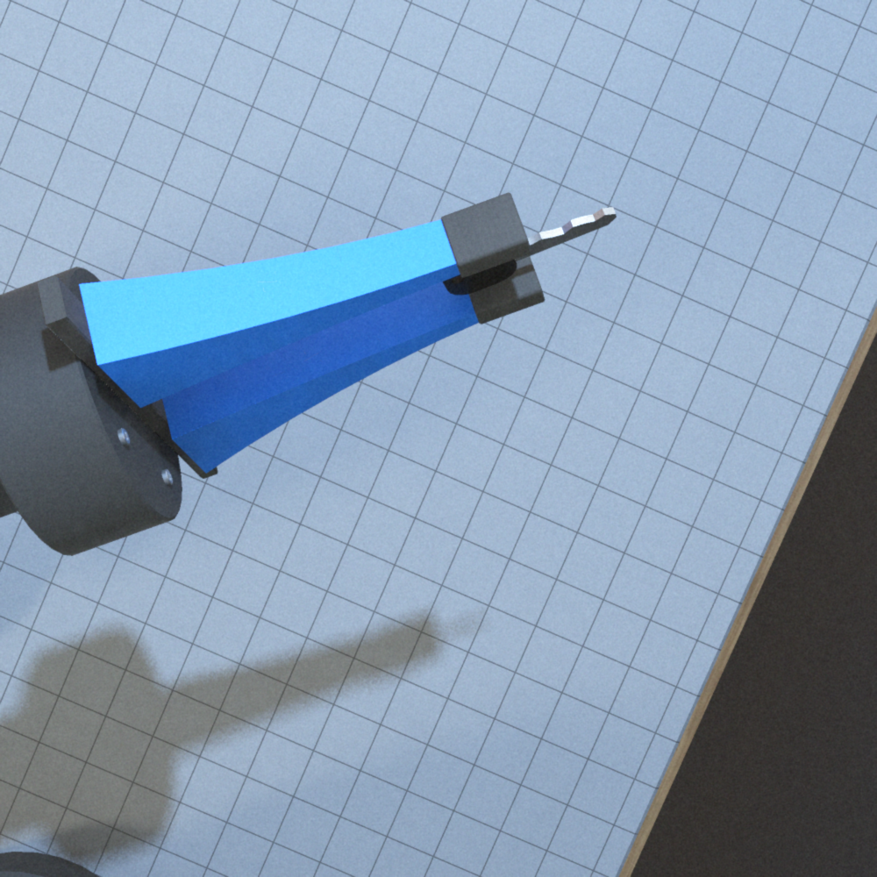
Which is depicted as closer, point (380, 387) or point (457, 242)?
point (457, 242)

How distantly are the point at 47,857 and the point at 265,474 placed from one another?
0.696 feet

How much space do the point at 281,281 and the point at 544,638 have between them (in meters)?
0.352

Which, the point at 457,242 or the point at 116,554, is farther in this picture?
the point at 116,554

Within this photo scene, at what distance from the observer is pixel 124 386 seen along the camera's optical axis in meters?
0.409

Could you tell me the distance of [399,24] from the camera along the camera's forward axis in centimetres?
70.4

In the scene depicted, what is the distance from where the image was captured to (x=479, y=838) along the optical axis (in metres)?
0.727

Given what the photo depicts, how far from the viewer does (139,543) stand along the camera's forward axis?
28.31 inches

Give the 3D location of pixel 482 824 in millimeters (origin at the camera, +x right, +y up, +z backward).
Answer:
(21, -187, -727)

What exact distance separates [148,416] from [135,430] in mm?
10

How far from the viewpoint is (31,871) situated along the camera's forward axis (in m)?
0.701

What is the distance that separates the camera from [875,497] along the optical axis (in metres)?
1.289

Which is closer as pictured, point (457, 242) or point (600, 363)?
point (457, 242)

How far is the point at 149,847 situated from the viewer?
28.67 inches

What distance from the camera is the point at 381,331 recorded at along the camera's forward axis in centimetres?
44.6

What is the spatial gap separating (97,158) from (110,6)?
2.79 inches

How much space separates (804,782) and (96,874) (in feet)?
2.073

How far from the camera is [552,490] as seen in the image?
0.717 meters

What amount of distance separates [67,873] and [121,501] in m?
0.362

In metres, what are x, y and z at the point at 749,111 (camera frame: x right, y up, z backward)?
(0.146, 0.154, -0.706)

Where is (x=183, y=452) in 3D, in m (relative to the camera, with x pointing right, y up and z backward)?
(-0.080, -0.005, -0.471)
